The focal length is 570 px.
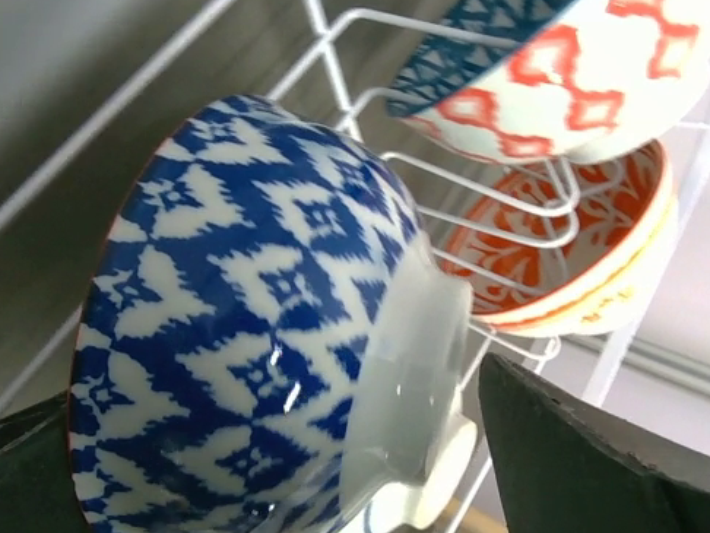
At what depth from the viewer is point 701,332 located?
63.7cm

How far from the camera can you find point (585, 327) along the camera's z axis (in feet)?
0.777

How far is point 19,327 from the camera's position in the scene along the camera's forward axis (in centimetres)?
13.8

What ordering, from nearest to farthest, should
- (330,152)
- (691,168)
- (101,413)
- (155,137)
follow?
(101,413) < (330,152) < (155,137) < (691,168)

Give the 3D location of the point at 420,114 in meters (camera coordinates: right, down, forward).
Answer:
(0.018, -0.042, 0.161)

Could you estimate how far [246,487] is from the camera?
0.277 ft

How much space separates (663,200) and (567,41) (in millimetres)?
114

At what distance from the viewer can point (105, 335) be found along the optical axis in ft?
0.261

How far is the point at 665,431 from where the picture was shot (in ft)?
2.179

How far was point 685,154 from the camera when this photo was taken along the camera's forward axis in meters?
0.457

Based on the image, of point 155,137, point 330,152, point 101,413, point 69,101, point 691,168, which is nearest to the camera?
point 101,413

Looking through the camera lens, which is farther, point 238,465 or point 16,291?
point 16,291

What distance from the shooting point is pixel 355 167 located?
104 millimetres

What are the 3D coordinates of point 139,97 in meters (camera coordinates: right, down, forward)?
(-0.055, -0.044, 0.146)

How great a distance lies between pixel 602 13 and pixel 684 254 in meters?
0.503

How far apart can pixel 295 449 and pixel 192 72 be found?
0.113 metres

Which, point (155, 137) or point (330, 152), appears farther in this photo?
point (155, 137)

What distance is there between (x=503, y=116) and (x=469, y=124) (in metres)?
0.010

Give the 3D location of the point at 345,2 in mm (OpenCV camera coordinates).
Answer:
(-3, -91, 199)

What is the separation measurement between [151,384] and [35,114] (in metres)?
0.080

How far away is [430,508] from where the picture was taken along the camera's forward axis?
0.215m

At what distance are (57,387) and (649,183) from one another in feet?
0.751
